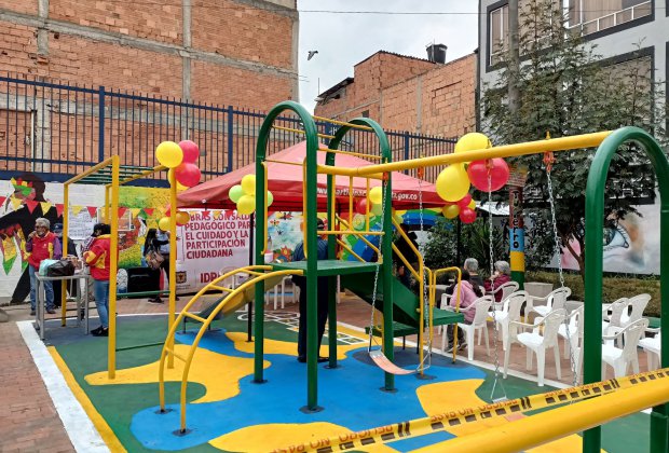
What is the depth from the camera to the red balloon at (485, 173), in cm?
439.1
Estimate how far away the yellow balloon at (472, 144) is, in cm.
445.7
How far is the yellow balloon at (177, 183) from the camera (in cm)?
612.5
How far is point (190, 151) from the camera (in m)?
6.285
